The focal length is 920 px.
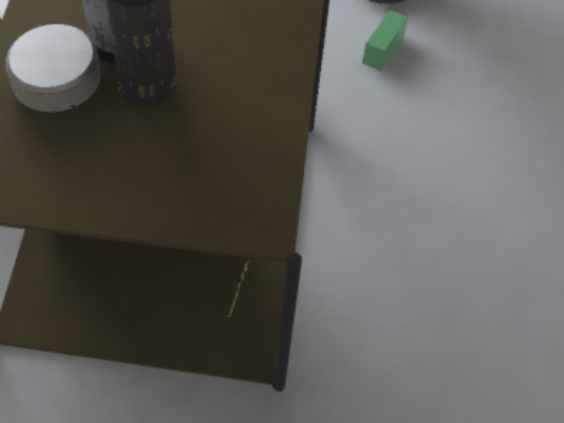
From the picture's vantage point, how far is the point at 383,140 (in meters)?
1.158

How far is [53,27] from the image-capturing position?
838 millimetres

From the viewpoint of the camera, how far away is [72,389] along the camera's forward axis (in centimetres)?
95.8

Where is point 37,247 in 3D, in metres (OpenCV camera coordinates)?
(-0.281, 0.043, 1.042)

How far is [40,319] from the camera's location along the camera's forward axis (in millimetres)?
993

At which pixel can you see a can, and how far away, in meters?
(53, 67), 0.811 meters

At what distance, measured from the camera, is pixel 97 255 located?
3.416 feet

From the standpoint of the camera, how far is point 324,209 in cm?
109.9

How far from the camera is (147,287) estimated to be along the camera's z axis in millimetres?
1022

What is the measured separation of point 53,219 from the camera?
76.5cm
